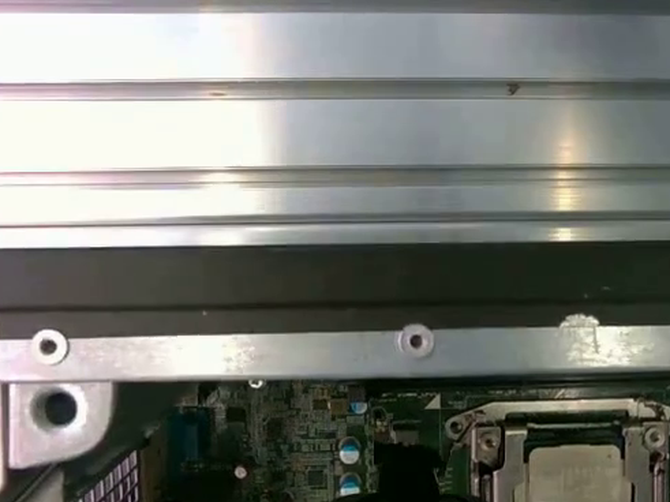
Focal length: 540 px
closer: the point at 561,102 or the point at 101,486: point at 101,486
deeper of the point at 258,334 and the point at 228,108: point at 228,108
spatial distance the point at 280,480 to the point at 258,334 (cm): 17.4
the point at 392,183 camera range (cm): 25.5
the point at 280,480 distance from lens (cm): 22.6
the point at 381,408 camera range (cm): 22.5
